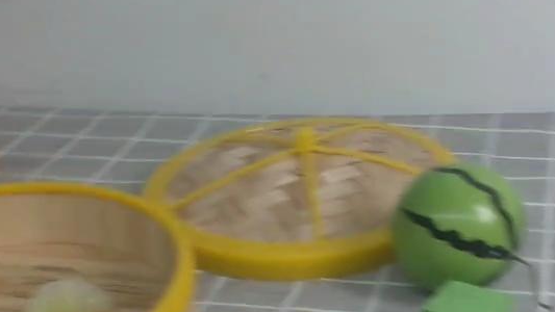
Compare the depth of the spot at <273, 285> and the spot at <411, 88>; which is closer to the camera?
the spot at <273, 285>

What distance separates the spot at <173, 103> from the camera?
~84.4 centimeters

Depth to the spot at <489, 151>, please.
~71.7 centimeters

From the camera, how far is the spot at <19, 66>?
~86.3 centimeters

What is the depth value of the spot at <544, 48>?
~74.8 centimeters

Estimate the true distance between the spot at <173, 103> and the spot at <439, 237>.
~38.8 centimeters

